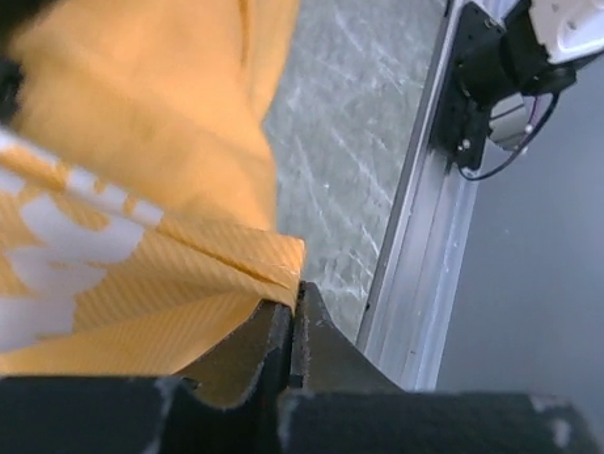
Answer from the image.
1. how much deeper in the frame is the spot at pixel <319, 284> than the spot at pixel <16, 19>
(Unit: centimetres) Return JSON.
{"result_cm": 25.6}
2. How much more distant from the viewpoint is the spot at pixel <473, 20> than the spot at pixel <222, 379>? (Unit: centimetres) Return JSON.
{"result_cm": 50.6}
3. Find which of the spot at pixel <374, 349> and the spot at pixel <516, 382> lies farther from the camera. Return JSON.
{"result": "spot at pixel <516, 382>"}
4. If you measured straight from the spot at pixel <502, 268> to the spot at pixel <516, 382> with a ruler, what would you get? (Unit: centimetres) Return JSON.
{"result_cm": 12.3}
